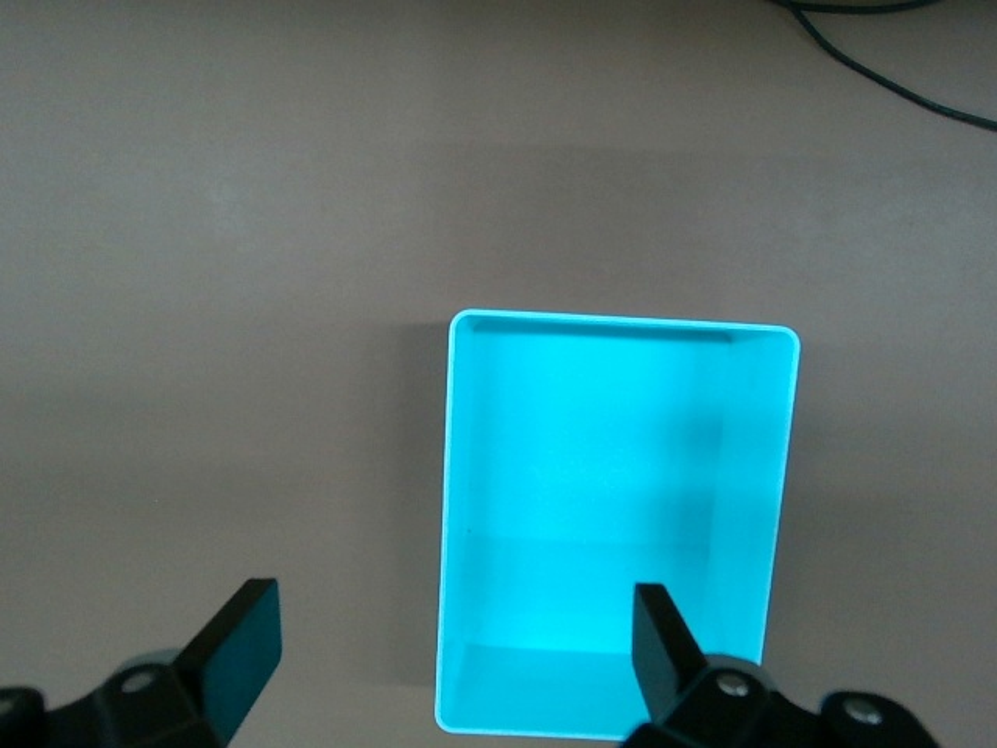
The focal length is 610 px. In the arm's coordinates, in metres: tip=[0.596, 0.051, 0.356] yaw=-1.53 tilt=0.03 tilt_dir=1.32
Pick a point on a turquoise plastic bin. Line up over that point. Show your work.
Turquoise plastic bin: at (617, 444)
Going straight down, the gripper lands at: (496, 401)
Offset right in the image ≈ 0.103 m
Offset up in the image ≈ -0.039 m
Image right, in the arm's axes = (cos(yaw), sin(yaw)) = (cos(-1.53), sin(-1.53)) = (0.041, -0.999)
Image up, in the arm's axes = (-sin(yaw), cos(yaw)) = (0.999, 0.041)
Move = offset right × image right + offset up × image up = 0.103 × (0.041, -0.999) + (-0.039) × (0.999, 0.041) = (-0.035, -0.104) m
New position = tip + move = (0.596, 0.051) + (-0.035, -0.104) = (0.561, -0.053) m
Distance to move = √((-0.035)² + (-0.104)²) = 0.110 m
Lined up before moving (within 0.02 m)? 0.110 ≥ 0.02, so no
